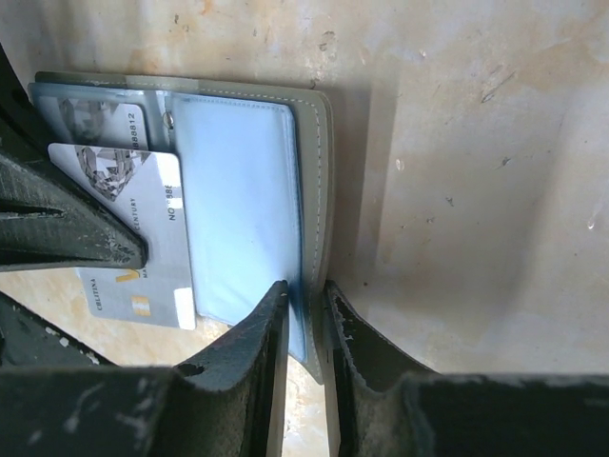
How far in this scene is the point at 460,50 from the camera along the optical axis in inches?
4.09

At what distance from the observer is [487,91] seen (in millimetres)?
103

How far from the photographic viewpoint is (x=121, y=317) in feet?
0.671

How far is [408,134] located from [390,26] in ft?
0.097

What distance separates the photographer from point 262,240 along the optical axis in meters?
0.151

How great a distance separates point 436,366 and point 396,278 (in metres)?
0.034

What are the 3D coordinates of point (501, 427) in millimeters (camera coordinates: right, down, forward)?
(15, 15, 30)

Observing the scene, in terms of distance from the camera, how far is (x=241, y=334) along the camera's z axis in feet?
0.311

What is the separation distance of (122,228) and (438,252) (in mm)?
125

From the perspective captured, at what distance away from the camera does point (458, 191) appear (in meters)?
0.115

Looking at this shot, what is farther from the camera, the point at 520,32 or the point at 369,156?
the point at 369,156

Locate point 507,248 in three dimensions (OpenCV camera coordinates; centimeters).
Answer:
(5.7, 0.6, 11.3)

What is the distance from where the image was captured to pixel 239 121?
5.40 inches

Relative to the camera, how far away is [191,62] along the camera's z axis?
15.1cm

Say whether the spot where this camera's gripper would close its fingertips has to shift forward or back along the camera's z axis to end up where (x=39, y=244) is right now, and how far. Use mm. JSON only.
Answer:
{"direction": "forward", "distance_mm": 25}

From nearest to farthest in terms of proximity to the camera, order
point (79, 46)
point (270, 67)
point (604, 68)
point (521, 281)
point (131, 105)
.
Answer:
point (604, 68) < point (521, 281) < point (270, 67) < point (131, 105) < point (79, 46)

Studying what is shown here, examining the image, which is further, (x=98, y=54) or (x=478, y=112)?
(x=98, y=54)

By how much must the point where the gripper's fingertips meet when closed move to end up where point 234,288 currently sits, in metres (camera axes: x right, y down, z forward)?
(-0.029, 0.003, 0.020)

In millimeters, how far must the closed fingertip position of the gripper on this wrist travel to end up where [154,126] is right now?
84

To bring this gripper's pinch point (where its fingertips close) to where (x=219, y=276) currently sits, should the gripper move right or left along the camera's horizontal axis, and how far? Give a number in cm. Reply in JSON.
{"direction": "left", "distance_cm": 3.6}

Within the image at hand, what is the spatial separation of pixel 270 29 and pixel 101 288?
0.142 metres

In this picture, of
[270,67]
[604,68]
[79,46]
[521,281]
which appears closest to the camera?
[604,68]

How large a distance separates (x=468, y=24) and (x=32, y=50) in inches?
7.91

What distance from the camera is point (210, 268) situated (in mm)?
172

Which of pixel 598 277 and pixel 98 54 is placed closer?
pixel 598 277

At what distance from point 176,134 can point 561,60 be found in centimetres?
12.4

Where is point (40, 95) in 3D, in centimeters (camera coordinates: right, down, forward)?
(-10.8, -5.5, 17.1)
